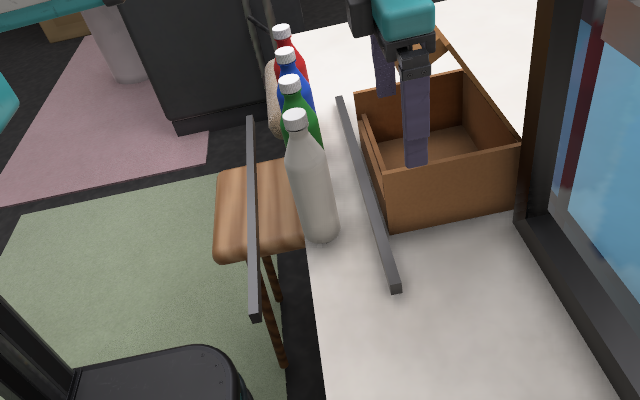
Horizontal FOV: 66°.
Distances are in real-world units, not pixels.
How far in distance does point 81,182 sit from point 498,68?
200.3cm

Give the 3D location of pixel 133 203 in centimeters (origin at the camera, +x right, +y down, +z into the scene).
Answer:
(-81.2, 1.5, 216.4)

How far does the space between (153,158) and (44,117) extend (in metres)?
1.038

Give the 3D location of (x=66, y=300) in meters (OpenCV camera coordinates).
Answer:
(-0.916, 0.363, 1.797)

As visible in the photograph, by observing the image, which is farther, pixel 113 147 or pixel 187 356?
pixel 113 147

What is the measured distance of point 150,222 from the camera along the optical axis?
2.046 meters

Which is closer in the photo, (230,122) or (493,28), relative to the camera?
(493,28)

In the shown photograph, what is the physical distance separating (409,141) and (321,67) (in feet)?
2.470

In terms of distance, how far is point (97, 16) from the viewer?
2.813 metres

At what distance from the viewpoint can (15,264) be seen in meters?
1.996

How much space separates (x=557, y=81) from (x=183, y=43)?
1942 mm

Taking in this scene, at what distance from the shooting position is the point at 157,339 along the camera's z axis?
62.85 inches

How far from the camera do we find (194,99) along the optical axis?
2.374 meters

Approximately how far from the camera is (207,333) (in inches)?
62.20

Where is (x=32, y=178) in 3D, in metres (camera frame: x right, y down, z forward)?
(-1.426, -0.107, 2.466)

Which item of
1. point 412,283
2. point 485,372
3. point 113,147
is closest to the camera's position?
point 485,372

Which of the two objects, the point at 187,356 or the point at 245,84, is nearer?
the point at 187,356

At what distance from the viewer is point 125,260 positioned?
1.901 meters

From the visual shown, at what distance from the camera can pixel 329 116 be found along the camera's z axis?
3.425 feet

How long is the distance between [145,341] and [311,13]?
103.40 inches

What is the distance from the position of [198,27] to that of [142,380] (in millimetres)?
1530

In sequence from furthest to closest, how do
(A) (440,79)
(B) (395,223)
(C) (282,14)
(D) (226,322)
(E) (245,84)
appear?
(E) (245,84) → (C) (282,14) → (D) (226,322) → (A) (440,79) → (B) (395,223)

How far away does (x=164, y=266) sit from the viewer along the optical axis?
183.9cm
